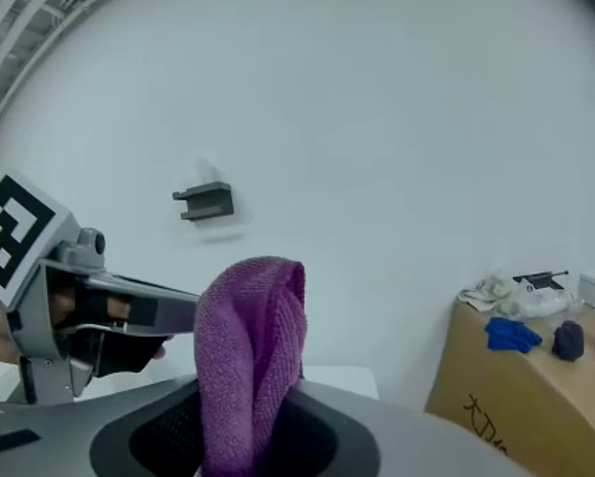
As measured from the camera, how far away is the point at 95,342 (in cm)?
10.5

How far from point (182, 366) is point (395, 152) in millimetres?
1131

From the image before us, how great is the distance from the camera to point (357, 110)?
613 millimetres

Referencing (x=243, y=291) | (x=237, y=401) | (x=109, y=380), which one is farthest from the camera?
(x=109, y=380)

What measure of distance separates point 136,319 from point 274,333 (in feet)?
0.318

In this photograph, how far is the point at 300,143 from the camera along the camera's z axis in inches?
24.72

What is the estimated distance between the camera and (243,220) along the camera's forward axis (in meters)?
0.655

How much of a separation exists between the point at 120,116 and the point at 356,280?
108.4 centimetres

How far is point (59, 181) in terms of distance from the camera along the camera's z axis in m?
0.654

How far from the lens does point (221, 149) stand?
0.631 metres

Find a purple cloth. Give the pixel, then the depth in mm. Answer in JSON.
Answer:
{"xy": [246, 355], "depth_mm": 69}

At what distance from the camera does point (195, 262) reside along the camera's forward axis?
0.672 metres

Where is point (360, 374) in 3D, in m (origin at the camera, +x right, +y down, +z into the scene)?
(0.210, 0.393, 0.561)

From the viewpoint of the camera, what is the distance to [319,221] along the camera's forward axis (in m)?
0.651

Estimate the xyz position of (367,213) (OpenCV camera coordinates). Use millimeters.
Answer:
(208, -76, 645)

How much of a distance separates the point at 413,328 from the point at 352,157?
0.584 m

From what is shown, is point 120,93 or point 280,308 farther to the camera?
point 120,93

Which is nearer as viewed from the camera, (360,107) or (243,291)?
(243,291)
